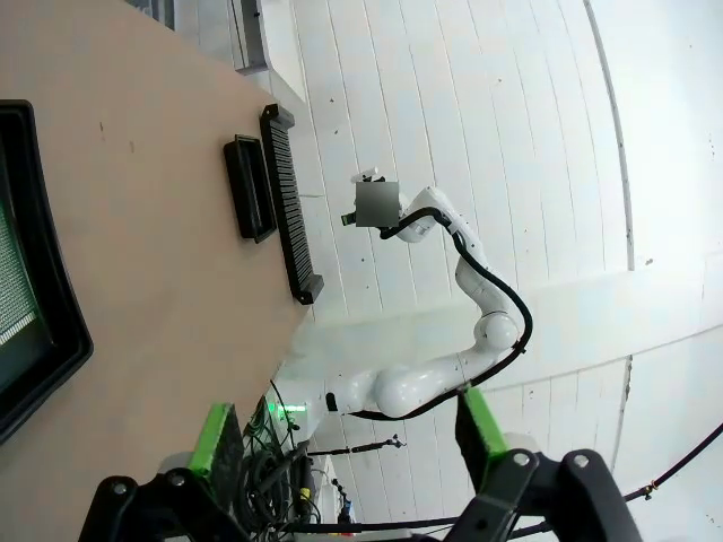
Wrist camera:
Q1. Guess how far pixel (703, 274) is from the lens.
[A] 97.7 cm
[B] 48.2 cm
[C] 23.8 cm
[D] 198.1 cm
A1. [D]

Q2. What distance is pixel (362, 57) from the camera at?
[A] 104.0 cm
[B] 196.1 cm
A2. [B]

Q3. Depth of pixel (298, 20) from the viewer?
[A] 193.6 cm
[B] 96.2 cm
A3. [A]

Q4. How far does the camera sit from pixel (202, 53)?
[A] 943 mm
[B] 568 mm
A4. [B]

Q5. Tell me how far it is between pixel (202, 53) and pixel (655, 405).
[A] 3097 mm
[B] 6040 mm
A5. [A]

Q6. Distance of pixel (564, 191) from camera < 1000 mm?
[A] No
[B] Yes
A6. [A]

